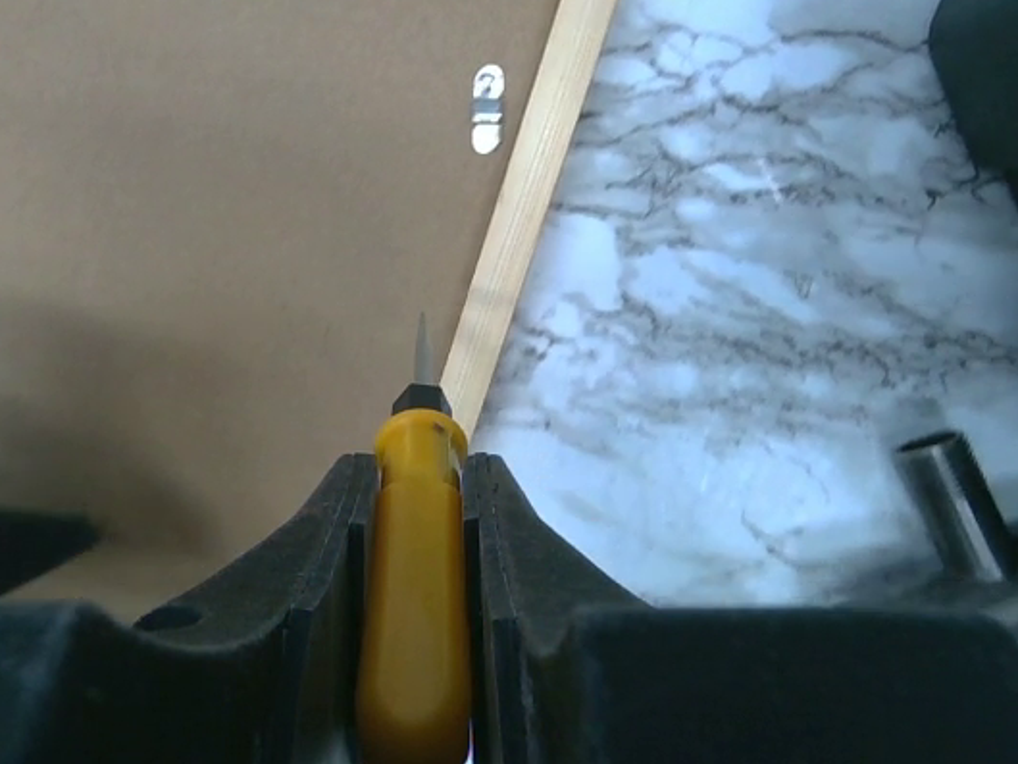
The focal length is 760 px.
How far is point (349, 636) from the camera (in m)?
0.107
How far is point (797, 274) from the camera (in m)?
0.227
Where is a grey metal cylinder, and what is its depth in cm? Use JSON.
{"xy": [945, 483], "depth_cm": 21.6}
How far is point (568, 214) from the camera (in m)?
0.234
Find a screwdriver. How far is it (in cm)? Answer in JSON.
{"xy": [410, 699], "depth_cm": 9.3}
